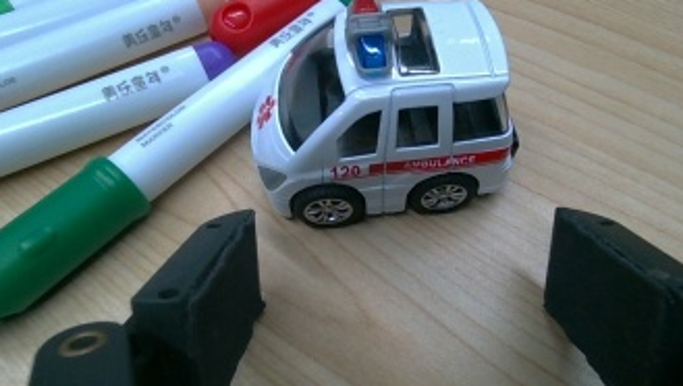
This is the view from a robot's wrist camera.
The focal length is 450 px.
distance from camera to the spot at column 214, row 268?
roughly 7.0 centimeters

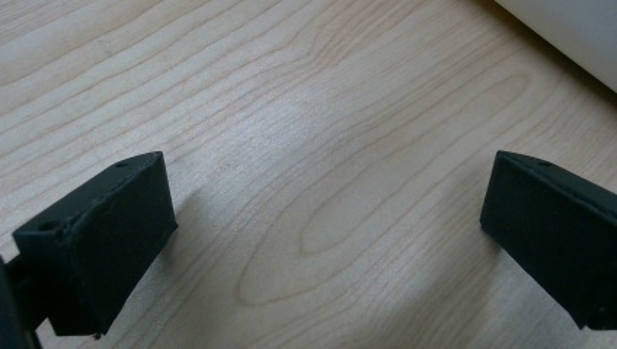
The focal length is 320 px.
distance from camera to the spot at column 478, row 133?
roughly 11.1 centimeters

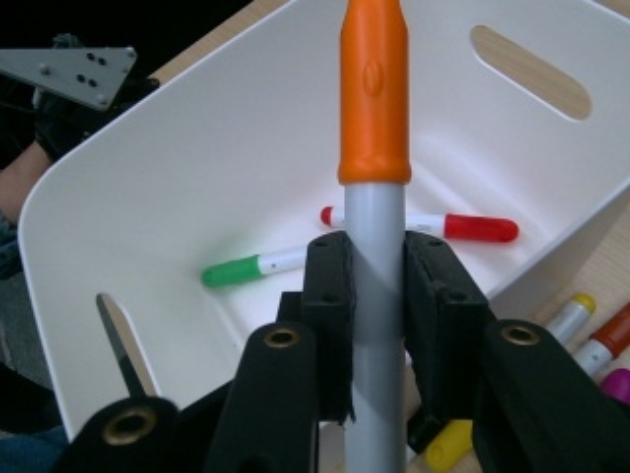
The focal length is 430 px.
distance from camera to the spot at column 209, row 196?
roughly 27.9 centimeters

